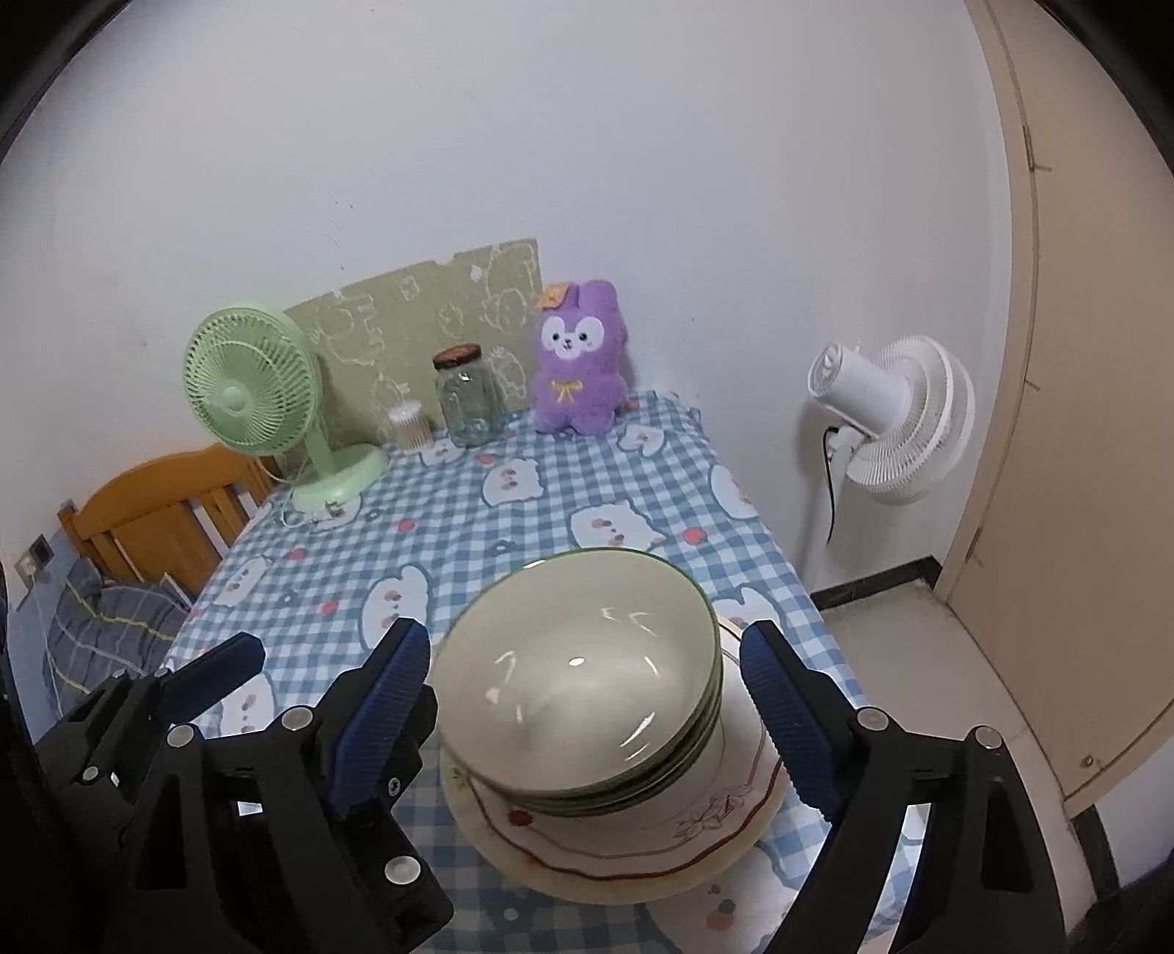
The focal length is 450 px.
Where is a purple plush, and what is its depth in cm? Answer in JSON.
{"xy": [580, 389], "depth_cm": 59.6}
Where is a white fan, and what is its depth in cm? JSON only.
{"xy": [902, 402], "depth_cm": 55.3}
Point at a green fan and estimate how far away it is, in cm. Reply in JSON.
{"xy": [250, 365], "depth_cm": 41.1}
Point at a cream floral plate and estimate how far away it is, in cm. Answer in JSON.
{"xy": [666, 846], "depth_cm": 16.5}
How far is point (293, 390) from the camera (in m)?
0.459
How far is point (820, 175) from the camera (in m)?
0.529
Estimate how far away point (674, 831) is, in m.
0.175
